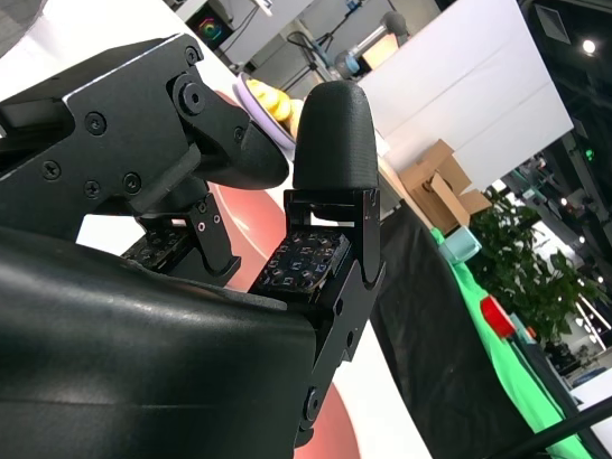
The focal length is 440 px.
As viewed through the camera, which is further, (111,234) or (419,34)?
(419,34)

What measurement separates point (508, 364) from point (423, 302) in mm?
231

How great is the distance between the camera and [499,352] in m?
0.885

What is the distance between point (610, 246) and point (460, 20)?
340.3cm

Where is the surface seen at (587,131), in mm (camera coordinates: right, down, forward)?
(2694, -938, 4066)

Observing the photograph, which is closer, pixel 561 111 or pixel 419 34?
pixel 419 34

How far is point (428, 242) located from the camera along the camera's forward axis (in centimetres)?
113.0

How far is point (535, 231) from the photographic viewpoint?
4.038 m

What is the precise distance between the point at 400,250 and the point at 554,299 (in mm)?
3010

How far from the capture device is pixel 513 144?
2.442m

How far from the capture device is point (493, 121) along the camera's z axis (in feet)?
7.712

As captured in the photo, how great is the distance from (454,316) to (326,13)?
298.5 centimetres

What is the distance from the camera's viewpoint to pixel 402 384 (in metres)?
0.939

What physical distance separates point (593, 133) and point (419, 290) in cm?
402.6

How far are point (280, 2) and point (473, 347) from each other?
2.622 meters

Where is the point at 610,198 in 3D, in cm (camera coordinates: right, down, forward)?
(307.6, -31.1, 429.6)

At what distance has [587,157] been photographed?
4159 millimetres

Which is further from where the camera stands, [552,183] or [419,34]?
[552,183]

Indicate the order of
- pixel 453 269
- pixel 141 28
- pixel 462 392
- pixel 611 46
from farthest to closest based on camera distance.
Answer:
pixel 611 46
pixel 453 269
pixel 462 392
pixel 141 28

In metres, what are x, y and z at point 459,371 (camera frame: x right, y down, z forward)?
(0.312, 0.289, 0.888)

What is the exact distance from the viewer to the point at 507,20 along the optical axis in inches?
81.39

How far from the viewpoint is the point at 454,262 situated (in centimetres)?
112.0

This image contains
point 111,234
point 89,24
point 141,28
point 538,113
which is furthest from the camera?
point 538,113
